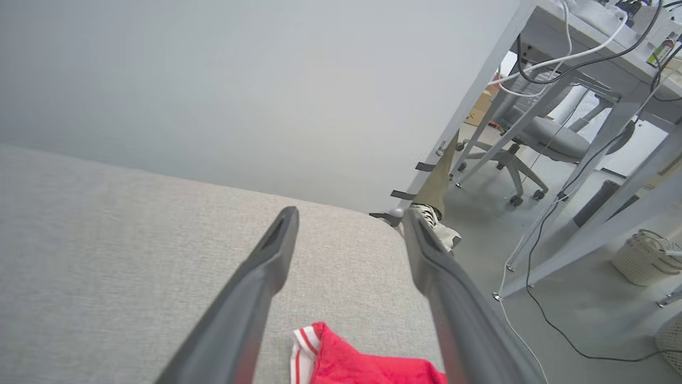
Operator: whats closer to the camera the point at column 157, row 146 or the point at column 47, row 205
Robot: The point at column 47, row 205
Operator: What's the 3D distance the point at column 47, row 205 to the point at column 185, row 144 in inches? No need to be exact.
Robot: ~12 inches
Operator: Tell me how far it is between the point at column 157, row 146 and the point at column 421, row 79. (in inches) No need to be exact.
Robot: ~22 inches
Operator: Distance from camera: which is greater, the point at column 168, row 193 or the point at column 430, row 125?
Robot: The point at column 430, row 125
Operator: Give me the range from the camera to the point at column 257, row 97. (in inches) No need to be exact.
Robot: ~19 inches
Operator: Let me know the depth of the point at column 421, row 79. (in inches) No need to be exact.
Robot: ~19 inches
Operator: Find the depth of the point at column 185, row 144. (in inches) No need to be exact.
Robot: ~21 inches
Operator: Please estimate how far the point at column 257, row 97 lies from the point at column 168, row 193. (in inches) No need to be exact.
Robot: ~10 inches
